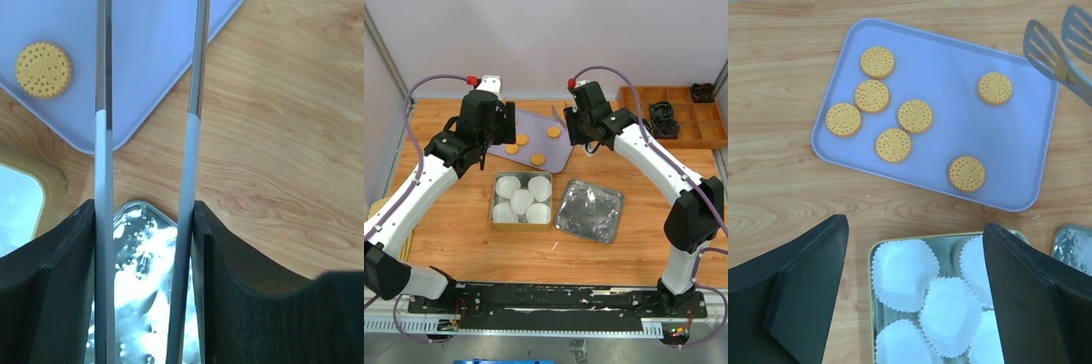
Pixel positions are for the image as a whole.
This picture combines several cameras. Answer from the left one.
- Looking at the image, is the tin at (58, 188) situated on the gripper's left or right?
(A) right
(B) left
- B
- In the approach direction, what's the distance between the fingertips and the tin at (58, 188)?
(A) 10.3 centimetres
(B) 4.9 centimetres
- A
